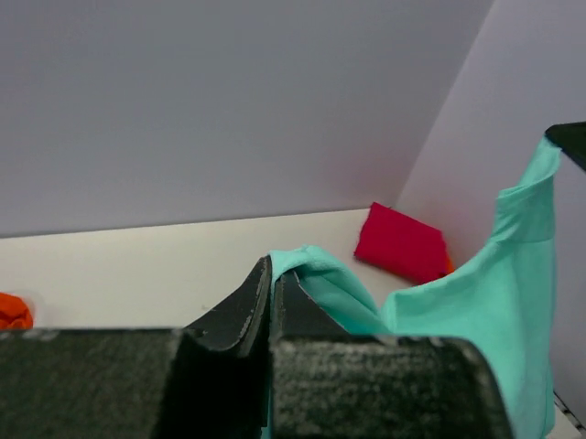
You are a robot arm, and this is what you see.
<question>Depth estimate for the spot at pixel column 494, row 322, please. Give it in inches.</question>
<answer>11.8 inches.</answer>
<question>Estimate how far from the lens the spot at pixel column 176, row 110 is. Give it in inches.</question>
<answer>26.9 inches.</answer>
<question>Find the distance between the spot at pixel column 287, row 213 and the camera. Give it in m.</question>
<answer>1.013 meters.</answer>
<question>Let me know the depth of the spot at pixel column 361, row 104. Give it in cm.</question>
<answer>83.3 centimeters.</answer>
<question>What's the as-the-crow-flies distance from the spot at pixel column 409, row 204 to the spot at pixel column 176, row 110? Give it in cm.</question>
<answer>73.7 centimeters.</answer>
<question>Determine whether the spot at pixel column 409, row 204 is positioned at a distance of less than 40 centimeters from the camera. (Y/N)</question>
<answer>N.</answer>
